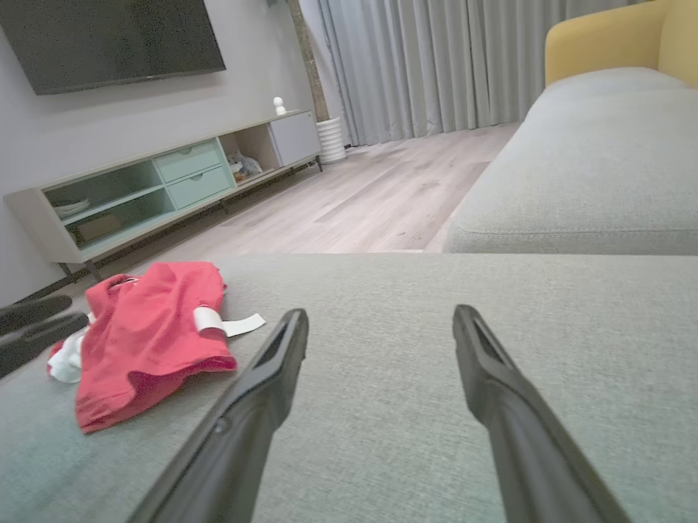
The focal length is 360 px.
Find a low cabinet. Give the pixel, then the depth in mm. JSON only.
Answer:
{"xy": [163, 189], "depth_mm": 2080}

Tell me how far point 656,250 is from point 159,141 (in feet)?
8.641

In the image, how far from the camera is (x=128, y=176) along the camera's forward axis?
2155 millimetres

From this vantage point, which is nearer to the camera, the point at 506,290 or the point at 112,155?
the point at 506,290

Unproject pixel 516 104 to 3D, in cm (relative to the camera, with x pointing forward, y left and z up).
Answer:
(318.4, -148.9, 139.9)

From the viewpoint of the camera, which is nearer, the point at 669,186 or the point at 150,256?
the point at 669,186

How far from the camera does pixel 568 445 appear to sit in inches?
2.31

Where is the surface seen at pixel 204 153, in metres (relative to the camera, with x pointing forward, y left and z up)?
(2.260, 0.856, 0.639)

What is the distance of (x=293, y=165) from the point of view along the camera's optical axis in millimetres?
2880

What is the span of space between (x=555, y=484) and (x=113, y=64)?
8.688 feet

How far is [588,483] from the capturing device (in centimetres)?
5.1

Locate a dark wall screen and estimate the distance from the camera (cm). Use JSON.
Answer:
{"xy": [107, 35], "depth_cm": 204.0}

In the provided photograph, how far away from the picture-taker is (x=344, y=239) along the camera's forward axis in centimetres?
158.9

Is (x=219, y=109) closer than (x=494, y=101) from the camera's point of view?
Yes

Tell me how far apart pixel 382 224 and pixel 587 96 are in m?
0.901

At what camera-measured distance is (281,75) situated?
3.227 m

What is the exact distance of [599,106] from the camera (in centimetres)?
96.9

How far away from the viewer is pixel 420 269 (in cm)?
35.5

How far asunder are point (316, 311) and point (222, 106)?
284.7cm
